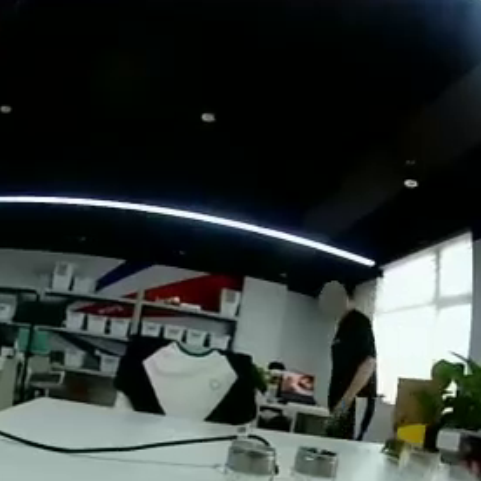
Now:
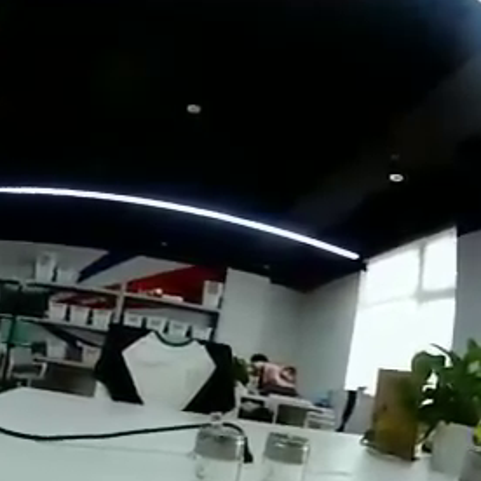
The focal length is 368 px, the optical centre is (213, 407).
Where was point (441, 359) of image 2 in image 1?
[460, 367]
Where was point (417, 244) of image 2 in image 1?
[432, 250]
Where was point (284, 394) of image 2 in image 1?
[302, 402]
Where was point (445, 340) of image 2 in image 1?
[462, 347]
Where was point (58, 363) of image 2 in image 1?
[76, 371]
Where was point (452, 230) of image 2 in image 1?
[467, 235]
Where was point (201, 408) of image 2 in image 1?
[223, 418]
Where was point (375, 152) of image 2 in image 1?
[387, 158]
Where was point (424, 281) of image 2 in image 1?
[441, 287]
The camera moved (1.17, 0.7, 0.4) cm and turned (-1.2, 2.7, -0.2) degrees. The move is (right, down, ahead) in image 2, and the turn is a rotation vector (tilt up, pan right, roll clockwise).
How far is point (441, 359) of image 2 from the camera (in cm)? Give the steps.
Same point in image 1: (460, 367)
Lens distortion: too large to triangulate
Estimated depth ≈ 88.0 cm
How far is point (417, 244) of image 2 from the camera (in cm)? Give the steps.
Same point in image 1: (432, 250)
Lens distortion: too large to triangulate
Estimated depth ≈ 306.3 cm
